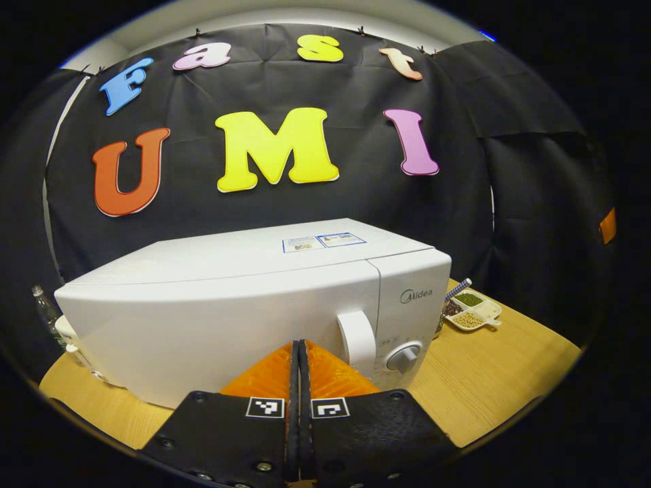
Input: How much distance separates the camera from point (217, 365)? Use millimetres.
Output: Roughly 131 mm.
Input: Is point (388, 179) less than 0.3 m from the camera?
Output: No.
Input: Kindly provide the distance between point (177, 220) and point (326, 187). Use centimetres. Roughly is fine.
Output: Roughly 43 cm.
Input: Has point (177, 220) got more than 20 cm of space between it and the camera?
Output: Yes.
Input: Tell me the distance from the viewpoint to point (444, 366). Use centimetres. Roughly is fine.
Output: Roughly 26 cm.
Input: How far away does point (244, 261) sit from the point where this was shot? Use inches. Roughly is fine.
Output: Roughly 7 in.
